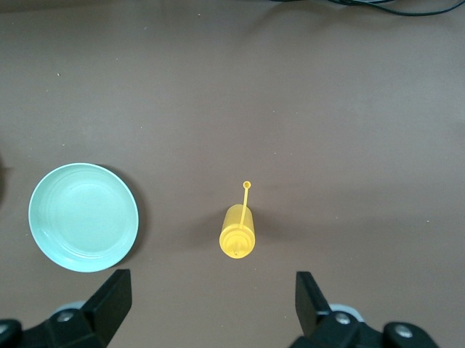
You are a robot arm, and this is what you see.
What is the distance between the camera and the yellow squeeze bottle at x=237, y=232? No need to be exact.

37 centimetres

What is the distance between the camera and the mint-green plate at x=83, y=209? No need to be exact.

51 centimetres

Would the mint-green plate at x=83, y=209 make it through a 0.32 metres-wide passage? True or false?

True

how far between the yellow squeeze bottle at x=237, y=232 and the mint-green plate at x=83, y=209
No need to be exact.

32 centimetres

